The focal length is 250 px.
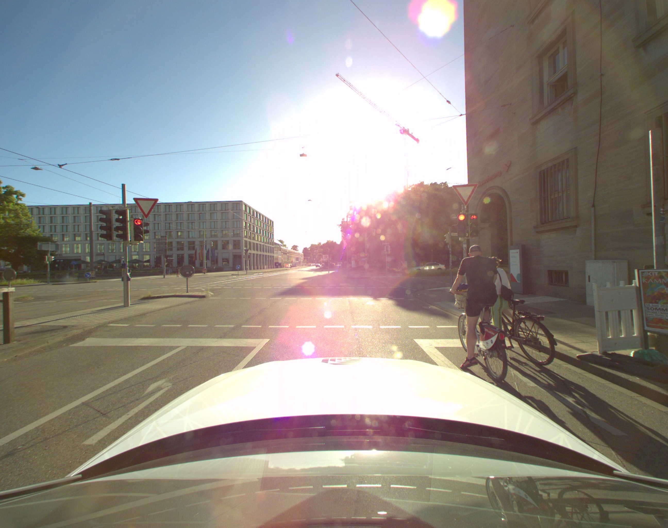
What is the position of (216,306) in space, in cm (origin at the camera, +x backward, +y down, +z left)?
(-938, 161, 460)

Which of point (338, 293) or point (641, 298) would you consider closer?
point (641, 298)

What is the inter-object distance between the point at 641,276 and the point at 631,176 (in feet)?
15.6

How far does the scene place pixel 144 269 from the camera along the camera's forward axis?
77.0 meters

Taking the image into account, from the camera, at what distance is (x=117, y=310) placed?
8334 millimetres

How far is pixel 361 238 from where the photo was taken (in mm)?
45900

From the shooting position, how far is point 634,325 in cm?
368

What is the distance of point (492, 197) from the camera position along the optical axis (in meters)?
12.8

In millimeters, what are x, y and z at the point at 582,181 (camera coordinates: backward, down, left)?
(-7670, -2453, -7477)

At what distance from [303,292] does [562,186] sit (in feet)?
38.1

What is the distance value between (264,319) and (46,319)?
21.3ft

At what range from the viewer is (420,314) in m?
7.77

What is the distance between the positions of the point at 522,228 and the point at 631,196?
12.7 feet

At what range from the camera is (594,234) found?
24.1 ft

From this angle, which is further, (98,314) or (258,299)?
(258,299)

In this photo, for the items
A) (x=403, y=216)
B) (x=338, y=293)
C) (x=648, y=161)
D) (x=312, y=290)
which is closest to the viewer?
(x=648, y=161)

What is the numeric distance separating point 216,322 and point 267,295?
582 centimetres

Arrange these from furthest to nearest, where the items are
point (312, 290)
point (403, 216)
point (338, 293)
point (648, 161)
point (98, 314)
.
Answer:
point (403, 216) > point (312, 290) > point (338, 293) > point (98, 314) > point (648, 161)

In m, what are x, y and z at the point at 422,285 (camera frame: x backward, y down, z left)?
(-17.30, 1.53, -5.82)

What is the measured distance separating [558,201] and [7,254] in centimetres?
6147

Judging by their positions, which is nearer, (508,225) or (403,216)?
(508,225)

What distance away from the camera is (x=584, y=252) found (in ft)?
25.1

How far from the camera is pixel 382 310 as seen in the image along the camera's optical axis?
8502mm
